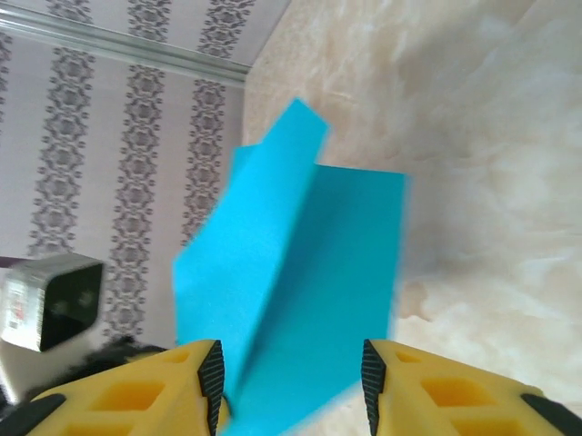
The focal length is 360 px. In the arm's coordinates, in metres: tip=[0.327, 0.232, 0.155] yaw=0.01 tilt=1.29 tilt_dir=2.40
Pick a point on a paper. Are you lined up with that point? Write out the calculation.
Paper: pixel (326, 294)
Going straight down, the gripper lands: right of the picture
Offset right in the picture ≈ -0.070 m
Offset up in the picture ≈ 0.021 m
Picture right, in the arm's axes = (cos(yaw), sin(yaw)) = (cos(0.01), sin(0.01)) = (1.000, 0.010)
Picture up, in the arm's axes = (-sin(yaw), cos(yaw)) = (-0.010, 1.000)
Move = offset right × picture right + offset up × picture up = -0.070 × (1.000, 0.010) + 0.021 × (-0.010, 1.000) = (-0.070, 0.020) m
Goal = tip + move = (0.327, 0.232) + (-0.070, 0.020) = (0.257, 0.252) m
Length of the move = √((-0.070)² + 0.020²) = 0.073 m
Lined up (within 0.02 m)? 0.073 ≥ 0.02, so no
